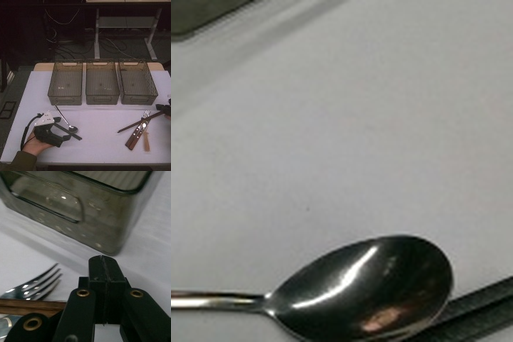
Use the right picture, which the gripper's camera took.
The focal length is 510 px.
Which lies at a shorter distance from the camera: point 464,71 or the steel spoon near 364,289? Answer: The steel spoon near 364,289 sits closer.
Compute the depth of point 406,8 in camera coordinates. Answer: I'd say 11.4 inches.
Compute the depth of point 232,99 in camera coordinates. Answer: Roughly 8.3 inches.
checking depth order, point 507,118 or point 392,29 nearer the camera? Answer: Point 507,118 is in front.
So how far away from us is point 411,5 in this picture? Answer: The depth is 11.5 inches.
